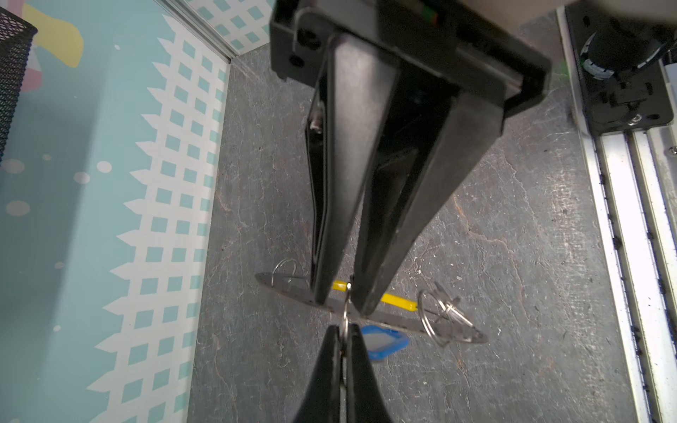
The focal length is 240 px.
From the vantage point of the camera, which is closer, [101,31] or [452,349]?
[452,349]

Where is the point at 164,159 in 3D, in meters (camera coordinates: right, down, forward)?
(-0.406, -0.096, 0.537)

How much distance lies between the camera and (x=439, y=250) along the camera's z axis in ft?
1.178

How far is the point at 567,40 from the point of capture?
0.339 metres

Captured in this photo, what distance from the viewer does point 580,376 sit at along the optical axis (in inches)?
10.77

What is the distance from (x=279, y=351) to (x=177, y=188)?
417 mm

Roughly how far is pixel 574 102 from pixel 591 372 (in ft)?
1.043

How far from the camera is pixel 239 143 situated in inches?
23.20

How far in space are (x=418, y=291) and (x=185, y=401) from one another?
586 mm

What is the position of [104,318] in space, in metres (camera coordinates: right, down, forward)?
(-0.433, 0.193, 0.429)

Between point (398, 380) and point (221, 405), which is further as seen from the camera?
point (221, 405)

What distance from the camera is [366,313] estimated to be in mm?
94

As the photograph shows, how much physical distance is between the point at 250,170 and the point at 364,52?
0.538 metres

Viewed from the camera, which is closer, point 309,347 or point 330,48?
point 330,48

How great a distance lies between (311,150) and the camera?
0.113m

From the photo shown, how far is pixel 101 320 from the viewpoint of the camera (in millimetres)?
427

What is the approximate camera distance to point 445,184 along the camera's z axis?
0.082 m
